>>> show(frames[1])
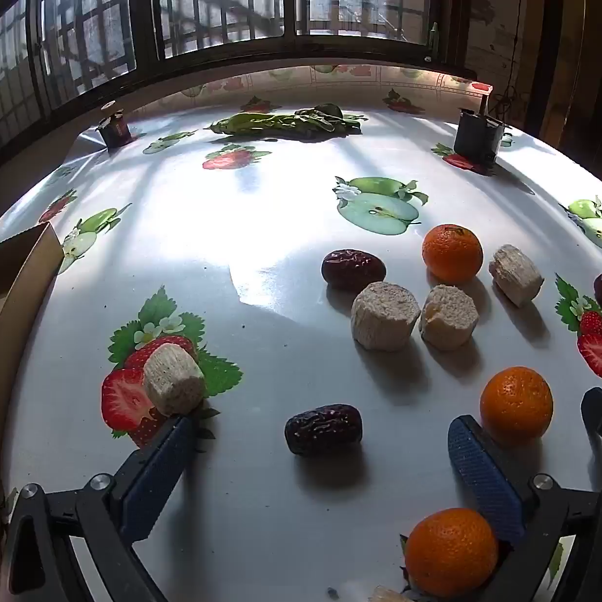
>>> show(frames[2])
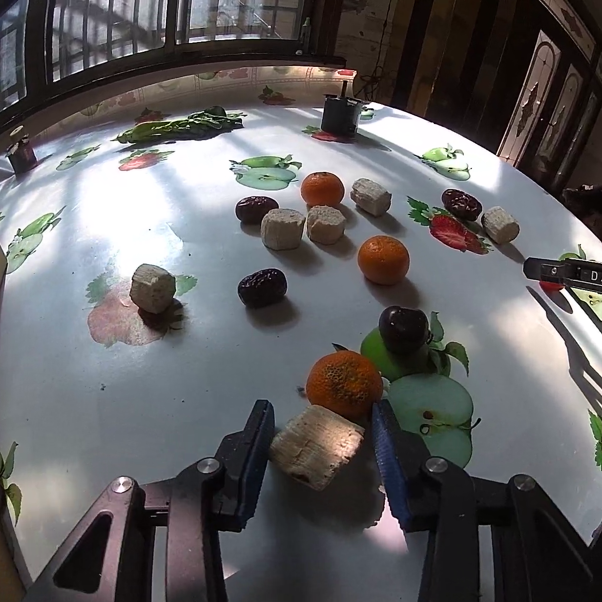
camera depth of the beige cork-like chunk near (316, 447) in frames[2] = 10.0 cm
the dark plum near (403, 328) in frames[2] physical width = 2.7 cm
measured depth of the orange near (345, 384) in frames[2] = 12.0 cm
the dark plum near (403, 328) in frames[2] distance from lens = 14.6 cm
